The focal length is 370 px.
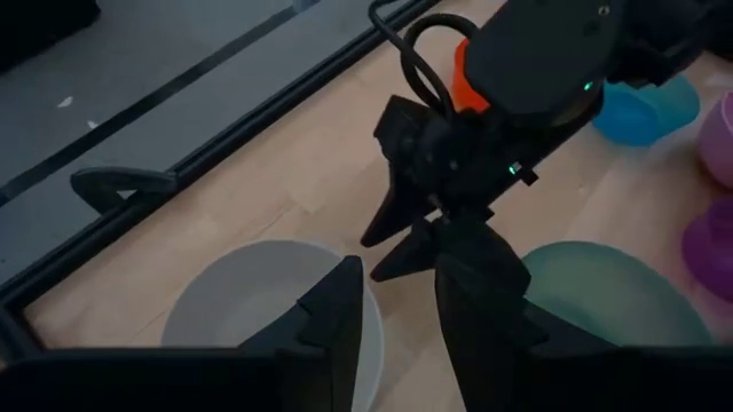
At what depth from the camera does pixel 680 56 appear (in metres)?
0.20

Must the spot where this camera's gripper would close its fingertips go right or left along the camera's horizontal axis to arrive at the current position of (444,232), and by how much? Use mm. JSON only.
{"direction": "right", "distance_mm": 40}

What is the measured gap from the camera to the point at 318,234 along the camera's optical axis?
0.39 m

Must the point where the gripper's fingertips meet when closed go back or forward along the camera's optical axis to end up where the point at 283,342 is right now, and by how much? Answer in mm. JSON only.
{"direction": "back", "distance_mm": 50}

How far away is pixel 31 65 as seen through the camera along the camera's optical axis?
4.910 feet

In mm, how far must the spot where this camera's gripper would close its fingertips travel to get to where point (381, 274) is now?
191

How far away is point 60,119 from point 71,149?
6.50 inches

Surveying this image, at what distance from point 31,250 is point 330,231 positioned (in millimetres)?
1253

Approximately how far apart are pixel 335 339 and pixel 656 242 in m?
0.47

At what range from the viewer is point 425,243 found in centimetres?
27.1

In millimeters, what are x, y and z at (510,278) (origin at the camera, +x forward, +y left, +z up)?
(223, -85, -42)

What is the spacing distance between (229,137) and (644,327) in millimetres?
452

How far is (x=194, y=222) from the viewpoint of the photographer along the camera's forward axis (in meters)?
0.39

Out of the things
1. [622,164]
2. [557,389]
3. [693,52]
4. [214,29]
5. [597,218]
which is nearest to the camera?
[557,389]

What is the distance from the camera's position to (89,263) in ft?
1.20

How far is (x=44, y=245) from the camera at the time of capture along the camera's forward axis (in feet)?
3.75

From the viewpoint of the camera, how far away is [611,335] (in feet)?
1.08

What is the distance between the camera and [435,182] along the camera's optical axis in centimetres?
25.8

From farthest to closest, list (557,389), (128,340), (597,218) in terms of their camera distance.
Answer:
1. (597,218)
2. (128,340)
3. (557,389)

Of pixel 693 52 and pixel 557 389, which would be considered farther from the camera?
pixel 693 52

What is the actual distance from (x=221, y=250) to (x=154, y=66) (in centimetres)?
150.1

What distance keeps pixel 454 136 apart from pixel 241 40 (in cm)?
165.9

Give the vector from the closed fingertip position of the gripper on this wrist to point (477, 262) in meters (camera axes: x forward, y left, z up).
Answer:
(0.106, -0.052, -0.012)

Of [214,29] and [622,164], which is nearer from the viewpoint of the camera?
[622,164]

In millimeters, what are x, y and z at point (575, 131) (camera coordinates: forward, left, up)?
(250, -140, 53)

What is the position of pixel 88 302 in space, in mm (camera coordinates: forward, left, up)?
(347, 266, -88)

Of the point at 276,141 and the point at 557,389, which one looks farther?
the point at 276,141
